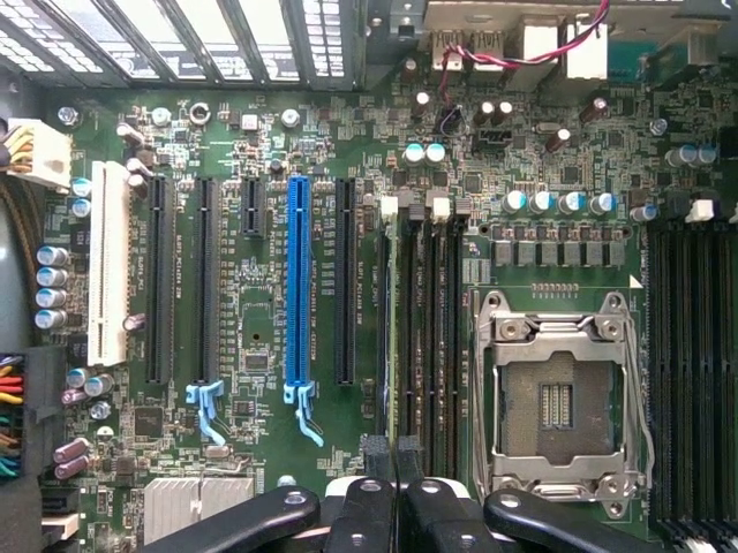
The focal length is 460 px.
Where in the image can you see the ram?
(393, 323)

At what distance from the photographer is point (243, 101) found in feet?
0.68

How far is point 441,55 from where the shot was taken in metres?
0.20

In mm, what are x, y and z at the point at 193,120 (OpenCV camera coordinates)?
(-80, -74, 206)

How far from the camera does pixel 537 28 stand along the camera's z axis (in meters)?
0.18

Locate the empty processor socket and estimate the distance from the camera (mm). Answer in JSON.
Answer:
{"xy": [560, 398], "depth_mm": 205}

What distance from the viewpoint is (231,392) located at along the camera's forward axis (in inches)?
8.02

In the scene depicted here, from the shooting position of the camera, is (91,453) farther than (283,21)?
Yes

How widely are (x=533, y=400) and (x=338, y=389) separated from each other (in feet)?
0.29

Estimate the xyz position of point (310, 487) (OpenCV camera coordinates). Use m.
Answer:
(-0.026, 0.093, 0.204)

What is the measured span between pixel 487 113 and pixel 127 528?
24.5cm

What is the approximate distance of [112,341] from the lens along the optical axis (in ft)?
0.63

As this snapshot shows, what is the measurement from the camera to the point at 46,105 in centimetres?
20.5

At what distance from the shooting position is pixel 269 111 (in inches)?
8.20

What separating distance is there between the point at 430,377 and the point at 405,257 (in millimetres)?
55

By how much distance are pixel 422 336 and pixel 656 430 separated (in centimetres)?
11.7

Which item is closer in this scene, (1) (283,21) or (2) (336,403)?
(1) (283,21)

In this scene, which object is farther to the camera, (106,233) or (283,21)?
(106,233)

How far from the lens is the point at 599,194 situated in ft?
0.69
